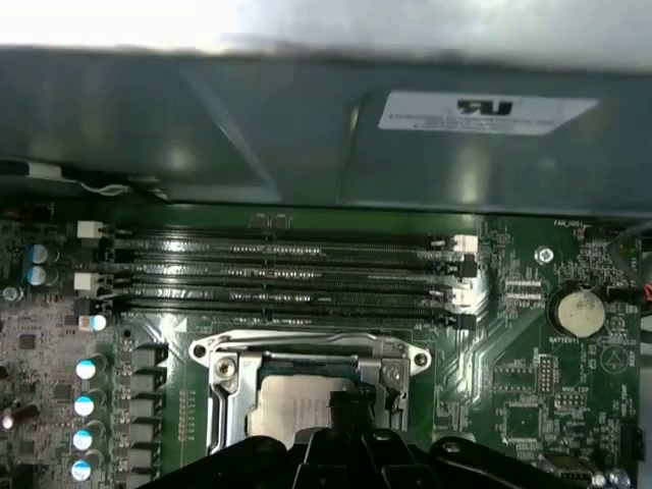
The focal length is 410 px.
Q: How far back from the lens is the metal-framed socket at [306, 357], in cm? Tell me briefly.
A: Roughly 16.7 cm.
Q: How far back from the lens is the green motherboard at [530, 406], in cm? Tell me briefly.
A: 17.3 cm from the camera.
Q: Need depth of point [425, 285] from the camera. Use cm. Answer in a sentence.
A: It's roughly 17.1 cm from the lens.
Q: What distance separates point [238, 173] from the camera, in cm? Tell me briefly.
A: 11.9 cm, roughly.
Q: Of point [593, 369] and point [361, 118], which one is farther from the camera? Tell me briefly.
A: Point [593, 369], by depth.
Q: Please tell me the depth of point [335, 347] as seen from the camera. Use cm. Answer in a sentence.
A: The camera is 17.0 cm from point [335, 347].
